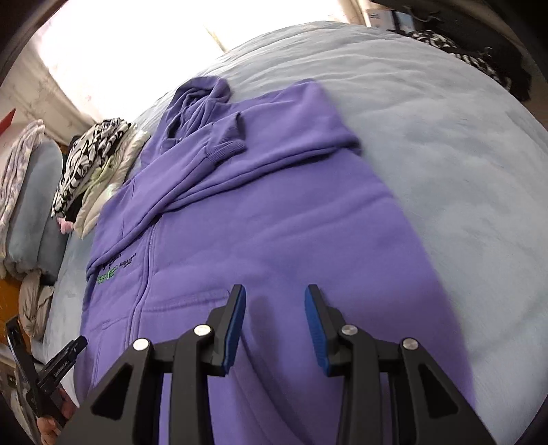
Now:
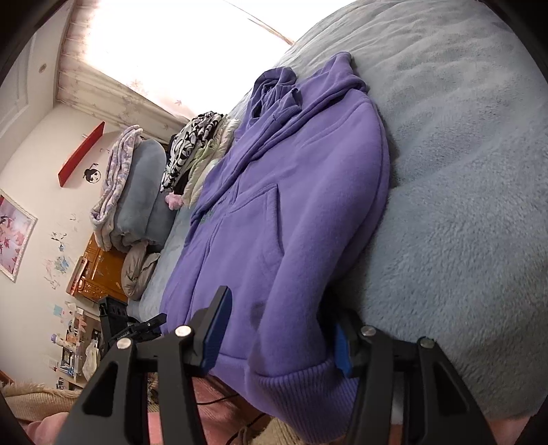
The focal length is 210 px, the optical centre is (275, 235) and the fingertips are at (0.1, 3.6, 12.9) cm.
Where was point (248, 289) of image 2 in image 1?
out of view
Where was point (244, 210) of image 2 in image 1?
[176, 318]
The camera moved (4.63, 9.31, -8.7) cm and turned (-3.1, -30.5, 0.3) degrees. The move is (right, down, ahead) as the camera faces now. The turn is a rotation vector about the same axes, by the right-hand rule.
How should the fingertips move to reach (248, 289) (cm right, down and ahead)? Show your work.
In image 1: out of view, so can't triangulate
Depth ≈ 14.3 cm
Right of the camera = (x - centre x) × depth / focal length = (248 - 275) × 14.3 / 210 = -1.8 cm
Down from the camera = (y - centre y) × depth / focal length = (289 - 235) × 14.3 / 210 = 3.7 cm
From the fingertips = (right, down, depth) - fingertips = (-1.8, 3.7, 14.3) - (0.1, 3.6, 12.9) = (-1.9, 0.1, 1.4) cm
Is that point where the fingertips would close? maybe
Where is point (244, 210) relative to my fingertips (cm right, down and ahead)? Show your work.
In image 1: (176, 318)
Lens distortion: too large to triangulate
Depth ≈ 25.5 cm
Right of the camera ≈ -3.8 cm
Down from the camera ≈ -3.2 cm
From the fingertips = (right, down, depth) - fingertips = (-3.8, -3.2, 25.5) - (0.1, 3.6, 12.9) = (-3.9, -6.8, 12.6) cm
Is that point where the fingertips would close? no
